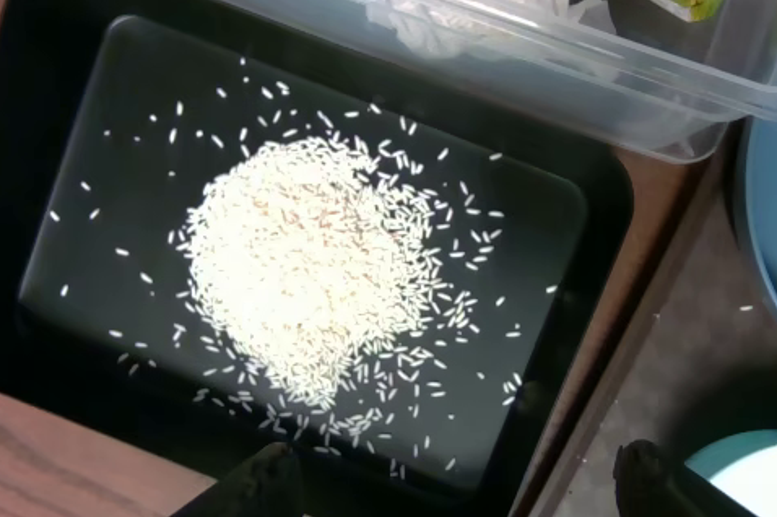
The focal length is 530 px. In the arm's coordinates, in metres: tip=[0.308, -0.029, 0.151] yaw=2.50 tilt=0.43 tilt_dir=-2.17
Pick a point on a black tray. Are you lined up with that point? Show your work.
Black tray: pixel (434, 516)
Going straight down, the gripper lands at: (458, 344)
Gap right in the picture ≈ -0.011 m
Gap up in the picture ≈ -0.084 m
Picture right, in the arm's axes = (cos(yaw), sin(yaw)) = (cos(2.50), sin(2.50)) = (-0.801, 0.598)
Picture up, in the arm's axes = (-sin(yaw), cos(yaw)) = (-0.598, -0.801)
Move = gap right × picture right + gap up × picture up = -0.011 × (-0.801, 0.598) + (-0.084) × (-0.598, -0.801) = (0.059, 0.061) m
New position = tip + move = (0.308, -0.029) + (0.059, 0.061) = (0.367, 0.032) m
Length of the move = √(0.059² + 0.061²) = 0.085 m
Lined up (within 0.02 m)? 0.085 ≥ 0.02, so no
